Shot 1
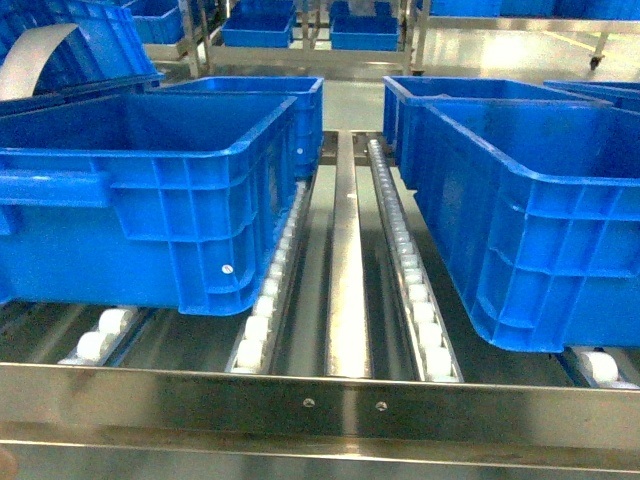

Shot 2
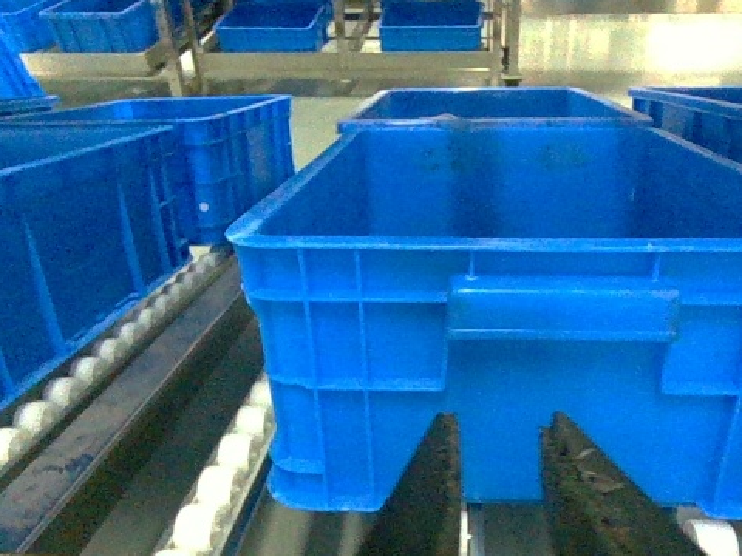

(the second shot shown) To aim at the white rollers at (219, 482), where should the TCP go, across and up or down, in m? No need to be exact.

0.14 metres left, 0.21 metres down

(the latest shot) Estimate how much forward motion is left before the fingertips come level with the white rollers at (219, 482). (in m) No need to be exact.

around 0.20 metres

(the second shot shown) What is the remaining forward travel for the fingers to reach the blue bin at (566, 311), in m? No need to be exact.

around 0.16 metres

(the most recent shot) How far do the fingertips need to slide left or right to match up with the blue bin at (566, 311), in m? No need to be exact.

0.05 metres right

